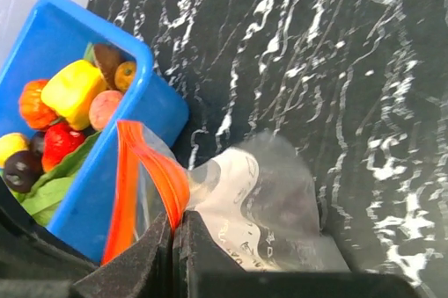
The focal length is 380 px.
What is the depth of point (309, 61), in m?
0.42
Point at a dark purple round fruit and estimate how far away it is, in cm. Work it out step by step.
Position in the image: (24, 170)
Edge pixels: (6, 159), (35, 181)
Span in pixels = √((35 − 6)² + (181 − 159)²) = 36 px
Actual span ≈ 5.2 cm
Distance = focal length × actual span ÷ span in pixels = 380 × 5.2 ÷ 36 = 54.9 cm
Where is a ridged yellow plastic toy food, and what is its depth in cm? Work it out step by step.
Position in the image: (70, 90)
Edge pixels: (58, 114), (98, 69)
Span in pixels = √((98 − 58)² + (114 − 69)²) = 60 px
Actual span ≈ 8.2 cm
Distance = focal length × actual span ÷ span in pixels = 380 × 8.2 ÷ 60 = 51.9 cm
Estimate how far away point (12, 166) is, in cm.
55.2
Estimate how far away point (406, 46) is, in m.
0.36
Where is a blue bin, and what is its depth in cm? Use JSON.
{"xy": [44, 55], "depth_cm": 59.0}
